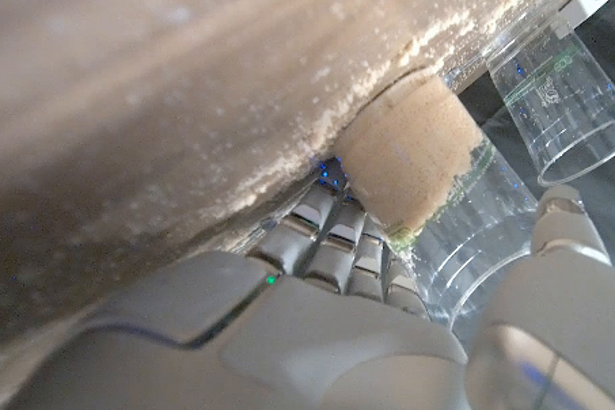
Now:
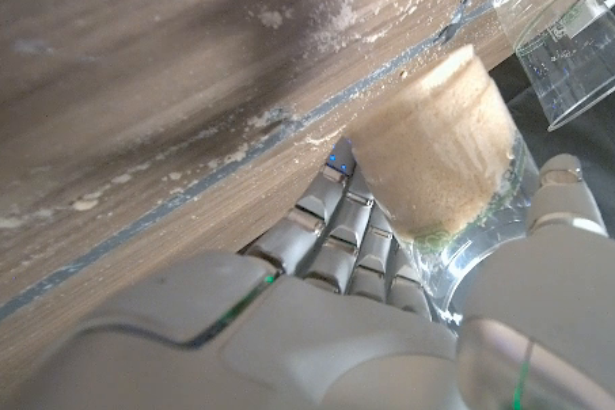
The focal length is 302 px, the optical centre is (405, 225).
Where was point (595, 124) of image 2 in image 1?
hidden
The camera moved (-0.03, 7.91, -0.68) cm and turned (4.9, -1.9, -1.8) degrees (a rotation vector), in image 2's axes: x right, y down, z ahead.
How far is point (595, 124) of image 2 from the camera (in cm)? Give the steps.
Same point in image 1: hidden, so can't triangulate
Estimated depth ≈ 64.6 cm
